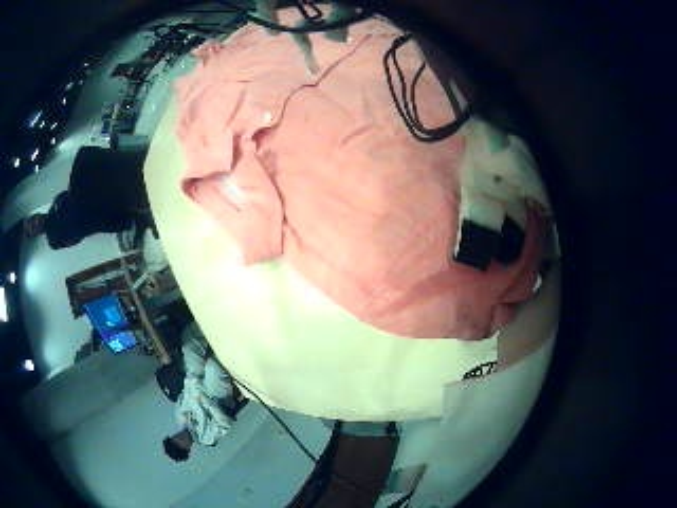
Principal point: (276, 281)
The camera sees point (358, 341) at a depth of 147 mm.
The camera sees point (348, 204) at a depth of 105 mm.
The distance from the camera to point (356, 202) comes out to 101 mm.
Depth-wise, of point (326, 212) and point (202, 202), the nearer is point (326, 212).
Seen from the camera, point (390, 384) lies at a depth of 138 mm.
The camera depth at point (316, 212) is 123 mm.
